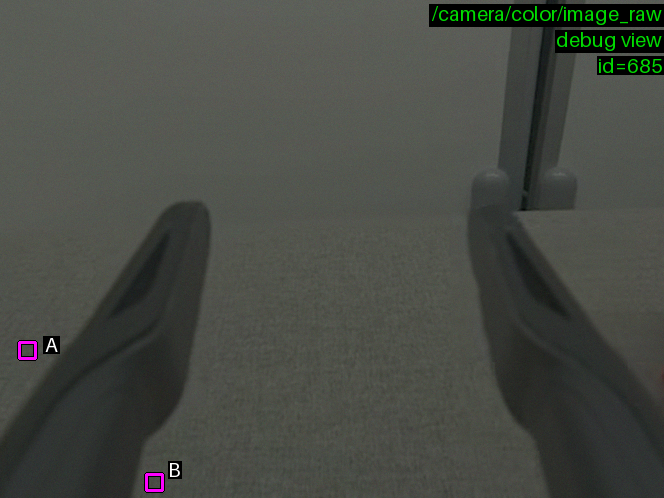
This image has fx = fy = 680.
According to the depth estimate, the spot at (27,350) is 320 mm from the camera.
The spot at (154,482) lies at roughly 252 mm from the camera.
